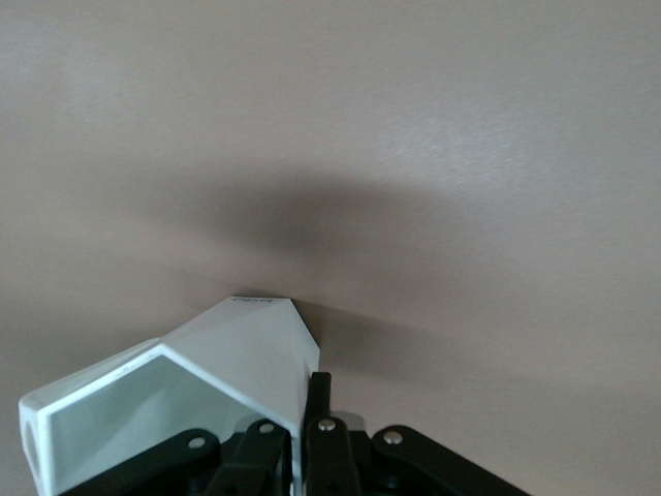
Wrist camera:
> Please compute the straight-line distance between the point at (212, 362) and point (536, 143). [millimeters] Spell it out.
One hundred sixty-four millimetres.
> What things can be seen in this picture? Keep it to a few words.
A white angular holder-like object, black gripper fingers, a plain pale surface
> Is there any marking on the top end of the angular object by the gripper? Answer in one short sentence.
Yes, there is a line of small dark lettering along its top edge.
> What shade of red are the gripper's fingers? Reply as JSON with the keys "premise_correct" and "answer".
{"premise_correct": false, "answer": "The gripper's fingers are black, not red."}
